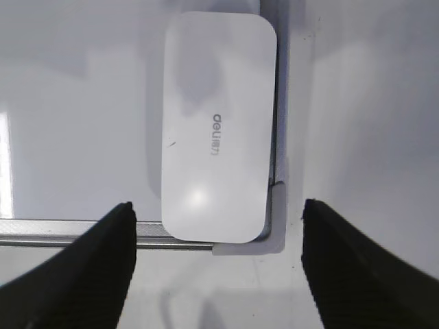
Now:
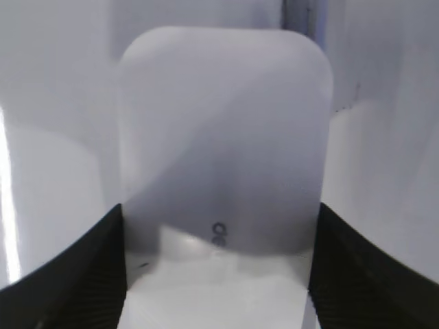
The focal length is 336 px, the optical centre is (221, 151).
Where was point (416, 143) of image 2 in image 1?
[364, 65]
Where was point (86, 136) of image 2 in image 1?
[115, 56]
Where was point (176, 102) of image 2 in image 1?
out of view
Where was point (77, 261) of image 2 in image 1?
on the gripper
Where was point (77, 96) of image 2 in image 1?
[109, 26]
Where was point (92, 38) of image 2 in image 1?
out of view
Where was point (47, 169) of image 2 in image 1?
[84, 83]
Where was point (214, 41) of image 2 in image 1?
out of view
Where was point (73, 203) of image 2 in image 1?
[102, 110]
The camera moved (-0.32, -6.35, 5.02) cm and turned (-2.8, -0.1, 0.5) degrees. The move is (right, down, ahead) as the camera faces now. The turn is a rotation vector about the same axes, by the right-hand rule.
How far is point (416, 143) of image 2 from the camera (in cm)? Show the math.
In image 1: (364, 65)
Lens distortion: small
Corrected for the turn = (364, 65) rotated by (2.8, 0.1, -0.5) degrees = (366, 46)
Parallax in y = 46 - 143 = -97 px
Pixels from centre = 46 - 151 = -105 px
Depth = (focal length * move down - pixels from centre * move ahead) / parallax = (336 * (-6.35) - (-105) * 5.02) / (-97) = (-2133.6 - (-527.1)) / (-97) = -1606.5 / (-97) = 16.6 cm
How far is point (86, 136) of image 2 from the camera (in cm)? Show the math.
In image 1: (115, 56)
Lens distortion: small
Corrected for the turn = (115, 56) rotated by (2.8, 0.1, -0.5) degrees = (113, 39)
Parallax in y = 39 - 136 = -97 px
Pixels from centre = 39 - 151 = -112 px
Depth = (focal length * move down - pixels from centre * move ahead) / parallax = (336 * (-6.35) - (-112) * 5.02) / (-97) = (-2133.6 - (-562.24)) / (-97) = -1571.36 / (-97) = 16.2 cm
